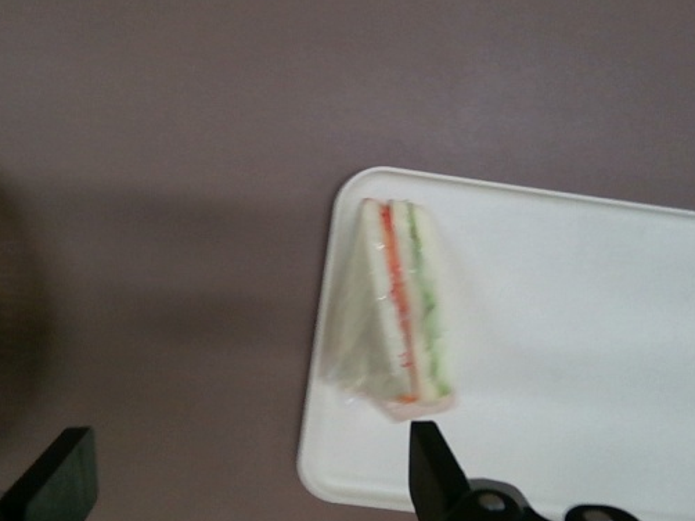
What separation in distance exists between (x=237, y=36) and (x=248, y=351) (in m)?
0.231

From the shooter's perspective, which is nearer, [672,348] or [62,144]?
[62,144]

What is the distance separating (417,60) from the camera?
37.8cm

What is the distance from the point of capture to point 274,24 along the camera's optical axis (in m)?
0.369

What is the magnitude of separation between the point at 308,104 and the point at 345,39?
52 mm

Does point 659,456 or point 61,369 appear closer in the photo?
point 61,369

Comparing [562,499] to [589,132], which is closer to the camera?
[589,132]

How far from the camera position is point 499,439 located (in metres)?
0.432

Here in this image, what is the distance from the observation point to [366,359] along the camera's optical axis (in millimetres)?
415

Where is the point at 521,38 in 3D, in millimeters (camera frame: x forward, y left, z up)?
(377, -122, 156)

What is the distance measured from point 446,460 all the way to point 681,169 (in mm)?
368

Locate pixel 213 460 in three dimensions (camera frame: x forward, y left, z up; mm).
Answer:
(430, 108, -161)

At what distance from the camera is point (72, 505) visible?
0.123 metres

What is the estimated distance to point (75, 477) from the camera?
0.411 feet

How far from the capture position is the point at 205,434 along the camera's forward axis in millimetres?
426

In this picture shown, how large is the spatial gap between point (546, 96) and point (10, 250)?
1.344ft

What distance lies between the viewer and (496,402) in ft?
1.397

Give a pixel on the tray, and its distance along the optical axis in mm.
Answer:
(598,326), 417 mm
